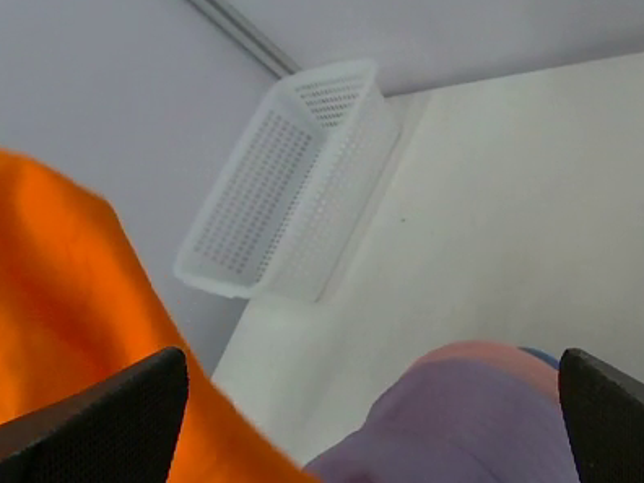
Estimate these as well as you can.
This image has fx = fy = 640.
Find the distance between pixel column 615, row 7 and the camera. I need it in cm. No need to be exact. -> Estimated at 62 cm.
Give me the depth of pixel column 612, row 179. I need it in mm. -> Depth: 585 mm.
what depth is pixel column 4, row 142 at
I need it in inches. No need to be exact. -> It's 32 in away.
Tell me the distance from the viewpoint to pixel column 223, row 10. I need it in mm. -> Somewhere near 952 mm.
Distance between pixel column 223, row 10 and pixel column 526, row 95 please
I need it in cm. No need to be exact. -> approx 46 cm
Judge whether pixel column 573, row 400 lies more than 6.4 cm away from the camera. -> Yep.
